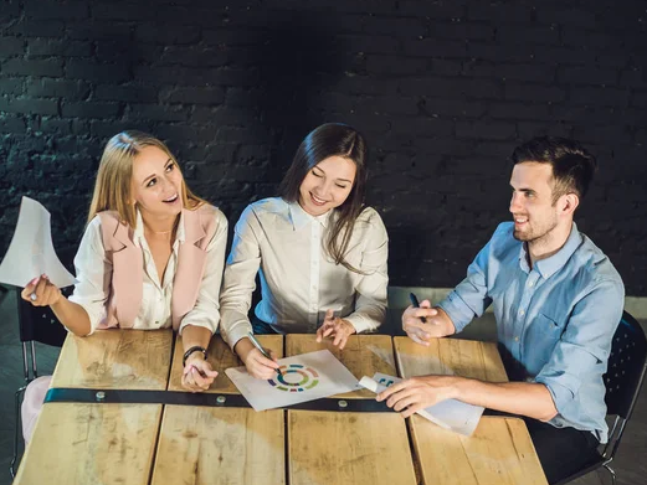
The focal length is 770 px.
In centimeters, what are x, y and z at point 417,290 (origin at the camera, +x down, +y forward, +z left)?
(25, 392, -48)

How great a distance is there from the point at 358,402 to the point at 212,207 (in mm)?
882

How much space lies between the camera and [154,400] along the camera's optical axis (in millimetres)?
1903

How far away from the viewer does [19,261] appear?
1917 mm

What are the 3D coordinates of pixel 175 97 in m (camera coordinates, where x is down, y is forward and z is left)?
(-0.66, 3.50, 0.67)

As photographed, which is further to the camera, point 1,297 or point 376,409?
point 1,297

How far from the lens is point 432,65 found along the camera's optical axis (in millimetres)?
3434

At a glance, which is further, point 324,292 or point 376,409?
point 324,292

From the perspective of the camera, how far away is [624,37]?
3.38 metres

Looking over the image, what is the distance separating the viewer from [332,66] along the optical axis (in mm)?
3424

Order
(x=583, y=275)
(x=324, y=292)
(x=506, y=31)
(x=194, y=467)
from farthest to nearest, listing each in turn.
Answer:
(x=506, y=31) > (x=324, y=292) > (x=583, y=275) > (x=194, y=467)

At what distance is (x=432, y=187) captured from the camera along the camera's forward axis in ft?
12.1

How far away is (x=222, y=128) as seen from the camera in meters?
3.56

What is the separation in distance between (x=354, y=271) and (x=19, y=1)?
1969 millimetres

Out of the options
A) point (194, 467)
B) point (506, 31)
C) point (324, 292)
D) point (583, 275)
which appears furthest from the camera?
point (506, 31)

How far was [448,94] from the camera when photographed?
3.49 meters

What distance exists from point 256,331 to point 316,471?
1086 millimetres

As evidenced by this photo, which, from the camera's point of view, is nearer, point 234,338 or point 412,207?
point 234,338

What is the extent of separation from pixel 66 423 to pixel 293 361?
607 millimetres

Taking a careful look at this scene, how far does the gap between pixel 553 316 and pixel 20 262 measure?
146cm

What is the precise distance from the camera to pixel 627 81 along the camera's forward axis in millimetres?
3452

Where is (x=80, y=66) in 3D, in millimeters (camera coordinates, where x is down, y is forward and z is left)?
(-792, 3455, 1093)

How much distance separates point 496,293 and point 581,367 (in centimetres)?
44
